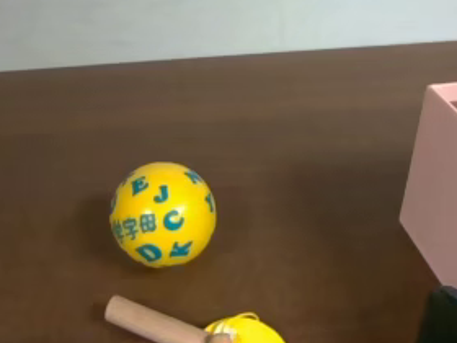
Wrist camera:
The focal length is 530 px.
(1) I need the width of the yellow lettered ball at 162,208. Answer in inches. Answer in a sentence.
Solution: A grasp on the yellow lettered ball at 162,208 requires a jaw opening of about 2.5 inches.
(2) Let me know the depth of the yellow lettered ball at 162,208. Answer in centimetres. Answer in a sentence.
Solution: The range from the camera to the yellow lettered ball at 162,208 is 32.0 centimetres.
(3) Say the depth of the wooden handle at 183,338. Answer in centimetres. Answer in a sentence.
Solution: The z-distance from the camera to the wooden handle at 183,338 is 27.5 centimetres.
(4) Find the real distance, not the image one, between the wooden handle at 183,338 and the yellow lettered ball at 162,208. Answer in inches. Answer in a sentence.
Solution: Taking depth into account, the wooden handle at 183,338 and the yellow lettered ball at 162,208 are 3.0 inches apart.
